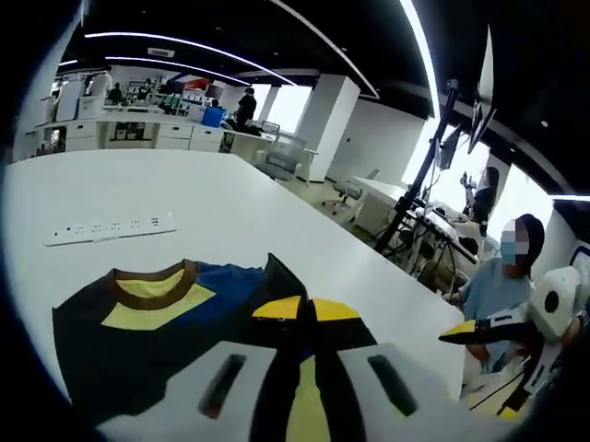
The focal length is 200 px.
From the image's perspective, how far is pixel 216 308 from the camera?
20.2 centimetres

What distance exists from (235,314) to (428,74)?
323.5cm

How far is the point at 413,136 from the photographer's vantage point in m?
3.760

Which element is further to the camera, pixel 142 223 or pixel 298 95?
pixel 298 95

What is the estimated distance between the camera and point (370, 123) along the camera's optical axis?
4243 millimetres

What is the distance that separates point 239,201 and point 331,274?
0.300 metres

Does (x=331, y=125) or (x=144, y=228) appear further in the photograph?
(x=331, y=125)

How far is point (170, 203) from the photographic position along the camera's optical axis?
356 millimetres

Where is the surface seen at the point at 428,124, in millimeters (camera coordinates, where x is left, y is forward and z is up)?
(-2936, 3523, 2203)

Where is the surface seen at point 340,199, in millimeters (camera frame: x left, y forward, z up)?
(-736, 3841, 374)

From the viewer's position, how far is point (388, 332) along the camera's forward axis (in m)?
0.259

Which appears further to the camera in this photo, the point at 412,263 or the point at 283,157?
the point at 283,157

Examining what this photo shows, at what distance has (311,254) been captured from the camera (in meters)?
0.396

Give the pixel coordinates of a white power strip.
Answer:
(112, 227)

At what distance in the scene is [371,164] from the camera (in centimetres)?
437.7

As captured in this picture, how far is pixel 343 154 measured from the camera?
4.704 meters

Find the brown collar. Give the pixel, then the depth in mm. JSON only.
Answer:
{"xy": [150, 278], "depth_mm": 188}

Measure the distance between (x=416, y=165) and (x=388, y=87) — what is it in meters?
1.905

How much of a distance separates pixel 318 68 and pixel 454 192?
4.217 metres
